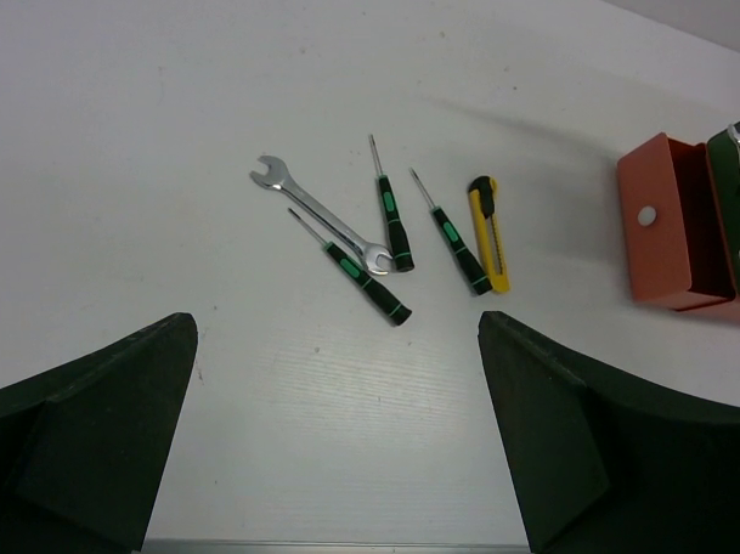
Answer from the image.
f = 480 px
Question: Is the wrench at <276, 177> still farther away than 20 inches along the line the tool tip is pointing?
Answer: Nope.

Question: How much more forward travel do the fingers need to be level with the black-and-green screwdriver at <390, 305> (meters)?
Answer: About 0.159 meters.

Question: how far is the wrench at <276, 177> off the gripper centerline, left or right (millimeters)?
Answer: Left by 65 millimeters.

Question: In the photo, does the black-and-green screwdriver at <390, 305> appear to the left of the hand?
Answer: Nope.

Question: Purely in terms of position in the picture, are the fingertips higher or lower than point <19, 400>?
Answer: Higher.

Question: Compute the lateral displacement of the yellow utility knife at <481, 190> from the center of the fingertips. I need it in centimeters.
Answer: Right by 13.7 centimeters.

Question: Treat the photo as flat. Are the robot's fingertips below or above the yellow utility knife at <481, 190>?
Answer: Below.

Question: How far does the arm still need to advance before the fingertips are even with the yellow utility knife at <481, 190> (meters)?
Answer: About 0.289 meters.

